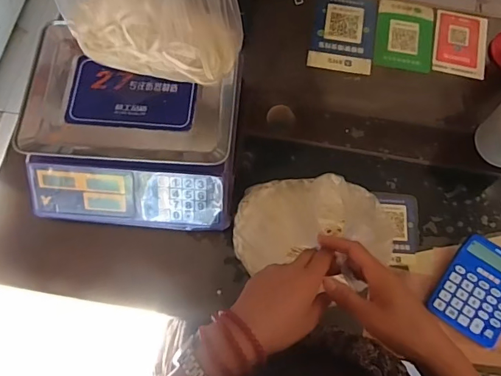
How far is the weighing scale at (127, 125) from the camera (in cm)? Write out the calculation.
Endpoints: (16, 128), (236, 128)
True span ≈ 36.3 cm
Apparent span = 236 - 16 = 220 px
Focal length ≈ 430 px
Distance from the camera = focal length * true span / apparent span = 430 * 36.3 / 220 = 70.9 cm
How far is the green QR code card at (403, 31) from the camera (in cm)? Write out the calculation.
Endpoints: (404, 1), (405, 70)
True span ≈ 13.9 cm
Apparent span = sqrt((405 - 404)^2 + (70 - 1)^2) = 69 px
Distance from the camera = focal length * true span / apparent span = 430 * 13.9 / 69 = 86.6 cm
